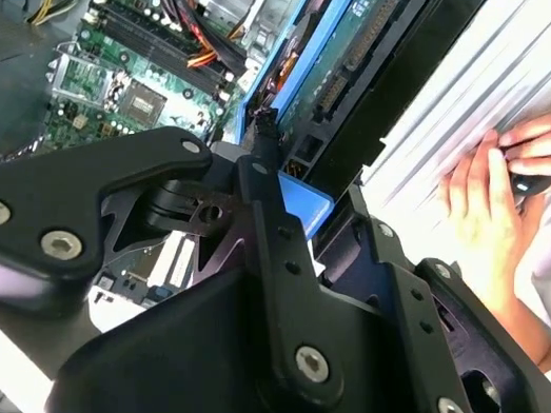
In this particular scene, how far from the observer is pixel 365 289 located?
0.11 metres

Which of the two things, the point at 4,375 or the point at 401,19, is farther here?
the point at 401,19

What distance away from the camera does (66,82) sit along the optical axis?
0.43 metres

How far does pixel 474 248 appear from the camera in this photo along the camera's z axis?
19.48 inches

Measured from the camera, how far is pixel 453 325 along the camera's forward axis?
4.21 inches

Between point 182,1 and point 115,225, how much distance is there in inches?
12.33

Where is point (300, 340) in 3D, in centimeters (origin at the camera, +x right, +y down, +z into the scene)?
(0.4, 2.2, 6.8)

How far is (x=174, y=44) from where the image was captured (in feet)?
1.33

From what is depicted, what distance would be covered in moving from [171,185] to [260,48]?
31.6 centimetres

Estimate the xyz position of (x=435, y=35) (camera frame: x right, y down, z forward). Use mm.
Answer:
(42, -45, 108)

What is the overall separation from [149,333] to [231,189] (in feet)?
0.18

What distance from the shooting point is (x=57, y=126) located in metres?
0.47

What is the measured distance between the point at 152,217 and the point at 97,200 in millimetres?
31

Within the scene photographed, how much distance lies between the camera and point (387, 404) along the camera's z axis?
2.90 inches

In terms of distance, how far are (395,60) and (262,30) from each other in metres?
0.32

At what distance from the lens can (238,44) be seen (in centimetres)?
36.5

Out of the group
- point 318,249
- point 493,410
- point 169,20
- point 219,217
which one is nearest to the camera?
point 493,410

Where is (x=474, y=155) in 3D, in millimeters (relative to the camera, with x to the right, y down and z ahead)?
(228, -59, 479)

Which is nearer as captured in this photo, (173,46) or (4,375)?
(4,375)

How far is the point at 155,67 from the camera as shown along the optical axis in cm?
43.0

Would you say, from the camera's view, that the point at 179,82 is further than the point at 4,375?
Yes

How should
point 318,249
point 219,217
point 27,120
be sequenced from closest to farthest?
point 219,217 → point 318,249 → point 27,120

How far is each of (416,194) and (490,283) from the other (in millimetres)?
140
